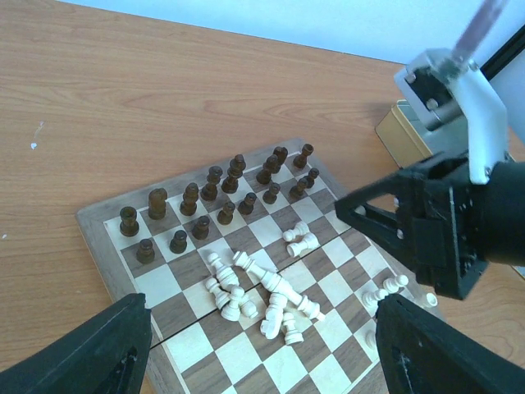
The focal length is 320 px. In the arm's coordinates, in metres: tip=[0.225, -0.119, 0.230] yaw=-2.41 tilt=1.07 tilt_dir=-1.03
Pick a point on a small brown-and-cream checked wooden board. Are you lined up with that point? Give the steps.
Small brown-and-cream checked wooden board: pixel (207, 353)
Going straight down, the gripper lands at: (185, 379)
Offset right in the picture: about 0.015 m
Offset up in the picture: about 0.019 m
Picture right, in the arm's axes = (cos(yaw), sin(yaw)) = (cos(-2.41), sin(-2.41)) = (-0.744, -0.668)
Picture up, in the arm's axes = (-sin(yaw), cos(yaw)) = (0.668, -0.744)
Move = offset right * picture right + offset up * picture up = 0.015 * (-0.744, -0.668) + 0.019 * (0.668, -0.744) = (0.002, -0.024) m
Target = tip + move = (0.225, -0.119) + (0.002, -0.024) = (0.227, -0.143) m
Length of the move = sqrt(0.002^2 + (-0.024)^2) = 0.024 m
Lined up (within 0.02 m)? 0.024 >= 0.02, so no
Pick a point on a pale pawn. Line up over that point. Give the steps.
Pale pawn: pixel (301, 229)
Going straight down, the gripper lands at: (185, 379)
Offset right in the picture: about 0.101 m
Offset up in the picture: about 0.142 m
Picture right, in the arm's axes = (cos(yaw), sin(yaw)) = (cos(-2.41), sin(-2.41)) = (-0.744, -0.668)
Picture up, in the arm's axes = (-sin(yaw), cos(yaw)) = (0.668, -0.744)
Move = offset right * picture right + offset up * picture up = 0.101 * (-0.744, -0.668) + 0.142 * (0.668, -0.744) = (0.020, -0.173) m
Target = tip + move = (0.225, -0.119) + (0.020, -0.173) = (0.245, -0.292) m
Length of the move = sqrt(0.020^2 + (-0.173)^2) = 0.174 m
Lined up before moving (within 0.02 m)? 0.174 >= 0.02, so no
